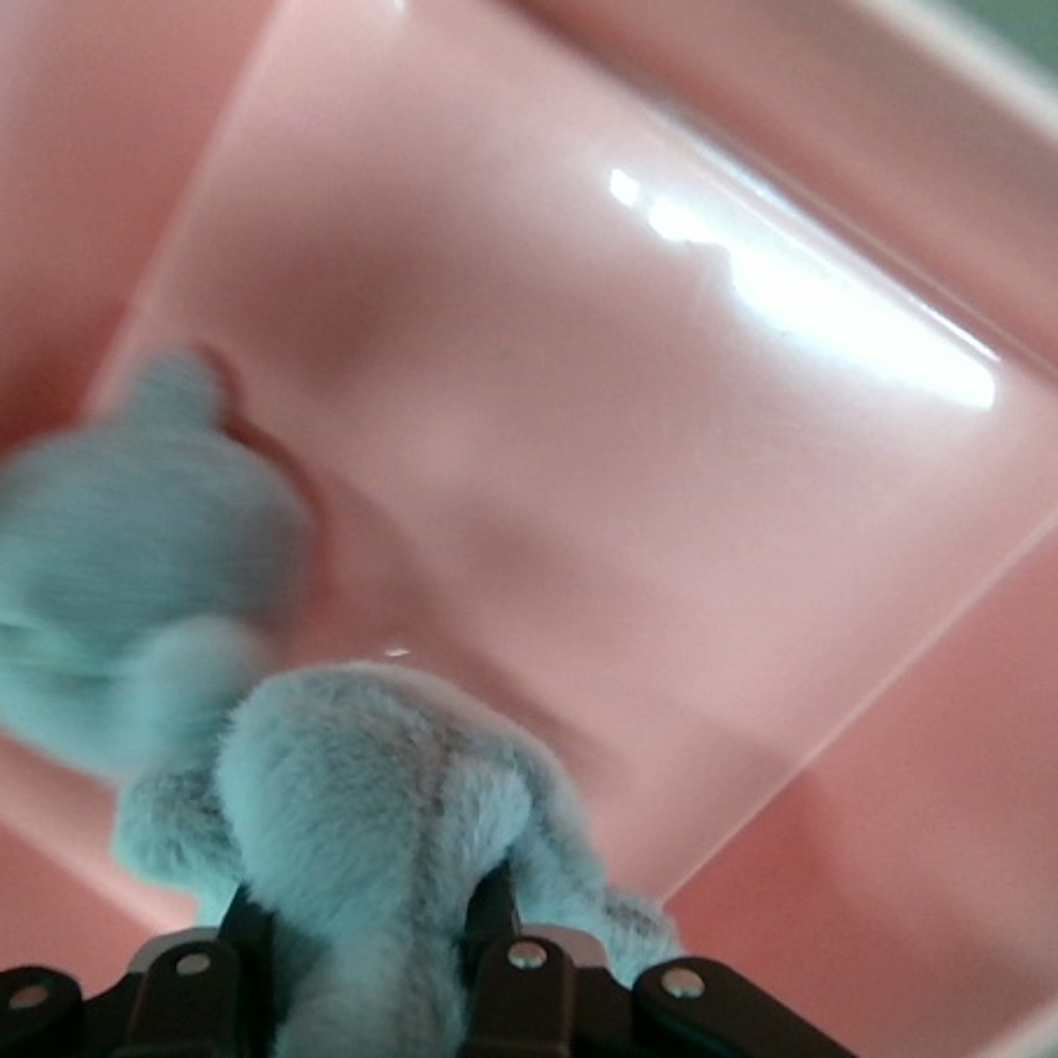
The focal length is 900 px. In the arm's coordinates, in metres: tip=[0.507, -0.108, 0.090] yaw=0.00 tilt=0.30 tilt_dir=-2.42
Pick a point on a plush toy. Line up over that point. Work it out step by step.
Plush toy: at (105, 594)
Where the gripper would land: (475, 667)
Error right in the picture ≈ -0.069 m
Error up in the picture ≈ 0.041 m
Picture right, in the arm's axes = (cos(yaw), sin(yaw)) = (cos(0.00), sin(0.00)) = (1.000, 0.000)
Picture up, in the arm's axes = (-sin(yaw), cos(yaw)) = (0.000, 1.000)
Move = error right × picture right + error up × picture up = -0.069 × (1.000, 0.000) + 0.041 × (0.000, 1.000) = (-0.069, 0.041) m
Goal = tip + move = (0.507, -0.108) + (-0.069, 0.041) = (0.438, -0.067) m
Length of the move = √((-0.069)² + 0.041²) = 0.080 m
Lined up before the move (within 0.02 m)? 0.080 ≥ 0.02, so no
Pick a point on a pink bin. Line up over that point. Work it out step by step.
Pink bin: at (705, 349)
Where the gripper would land: (475, 667)
Error right in the picture ≈ 0.055 m
Error up in the picture ≈ 0.088 m
Picture right, in the arm's axes = (cos(yaw), sin(yaw)) = (cos(0.00), sin(0.00)) = (1.000, 0.000)
Picture up, in the arm's axes = (-sin(yaw), cos(yaw)) = (0.000, 1.000)
Move = error right × picture right + error up × picture up = 0.055 × (1.000, 0.000) + 0.088 × (0.000, 1.000) = (0.055, 0.088) m
Goal = tip + move = (0.507, -0.108) + (0.055, 0.088) = (0.562, -0.020) m
Length of the move = √(0.055² + 0.088²) = 0.104 m
Lined up before the move (within 0.02 m)? 0.104 ≥ 0.02, so no
